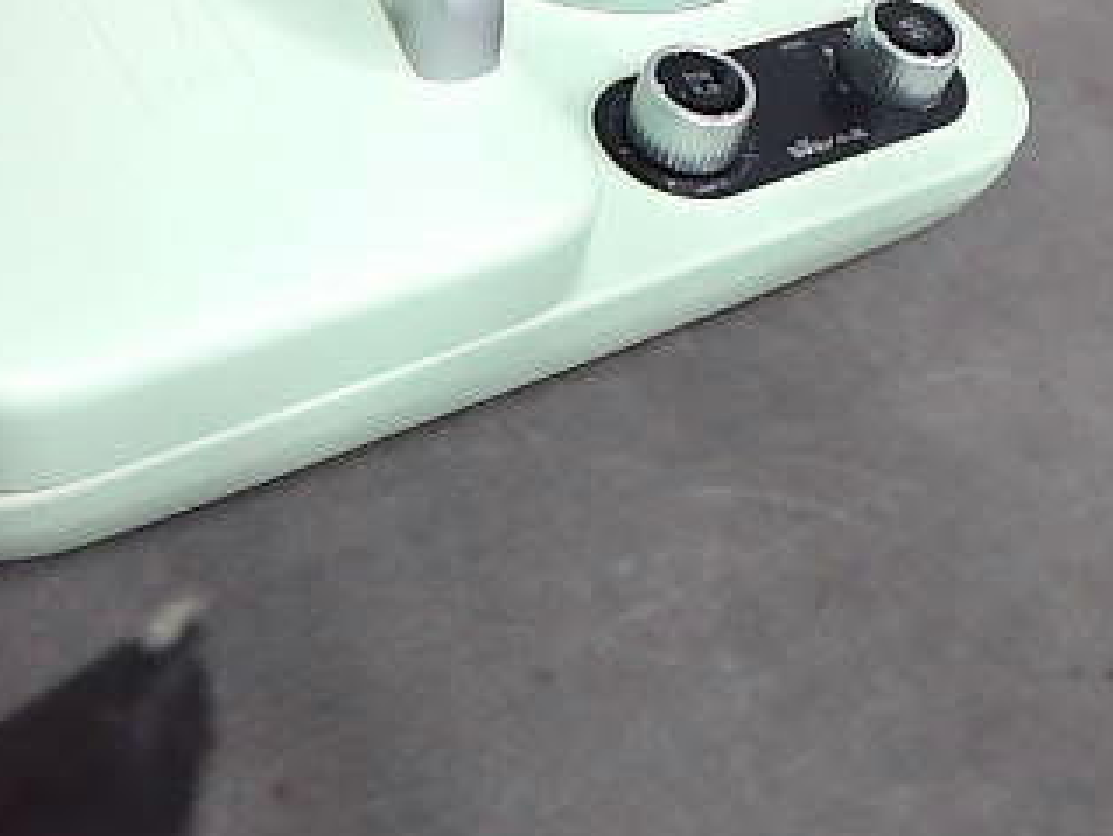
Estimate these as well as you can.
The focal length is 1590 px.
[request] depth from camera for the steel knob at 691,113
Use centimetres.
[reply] Around 42.7 cm
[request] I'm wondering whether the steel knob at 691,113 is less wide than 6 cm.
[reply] Yes
